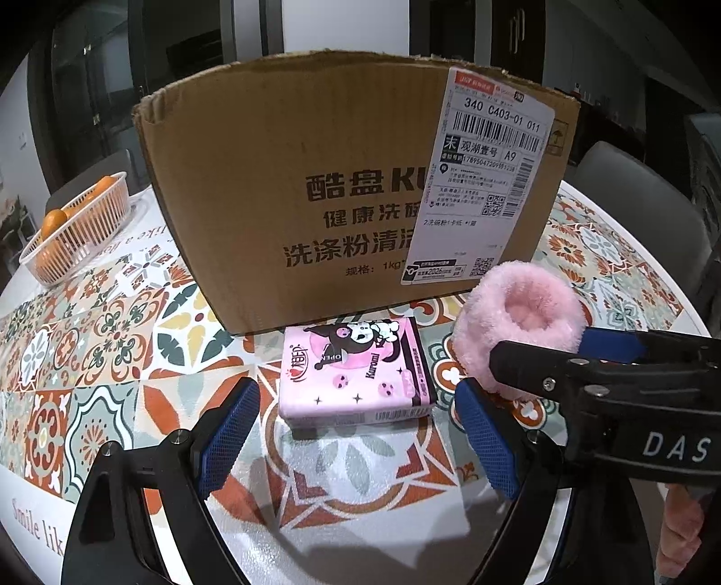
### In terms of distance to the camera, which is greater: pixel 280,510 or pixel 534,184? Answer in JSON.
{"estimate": "pixel 534,184"}

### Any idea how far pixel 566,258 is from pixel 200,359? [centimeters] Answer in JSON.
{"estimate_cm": 34.2}

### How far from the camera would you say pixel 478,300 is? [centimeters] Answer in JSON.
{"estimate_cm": 12.6}

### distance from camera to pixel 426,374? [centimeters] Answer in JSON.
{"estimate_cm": 12.2}

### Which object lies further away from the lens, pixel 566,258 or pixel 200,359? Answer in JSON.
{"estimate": "pixel 566,258"}

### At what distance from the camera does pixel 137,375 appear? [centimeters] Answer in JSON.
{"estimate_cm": 14.8}

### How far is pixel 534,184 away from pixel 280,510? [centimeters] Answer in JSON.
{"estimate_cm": 22.5}

